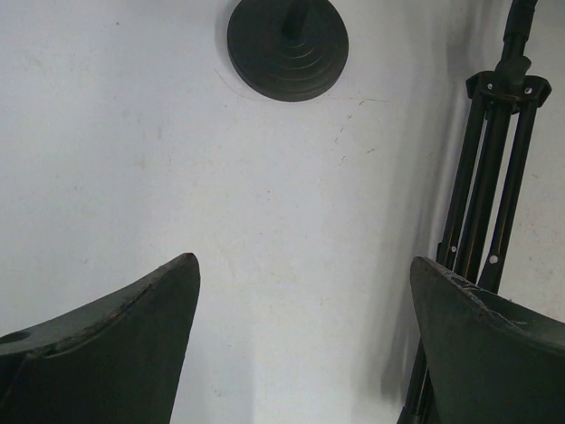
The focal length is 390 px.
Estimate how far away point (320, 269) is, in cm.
34.4
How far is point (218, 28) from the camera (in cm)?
35.5
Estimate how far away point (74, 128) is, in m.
0.324
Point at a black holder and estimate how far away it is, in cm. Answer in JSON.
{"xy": [287, 35], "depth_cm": 34.3}
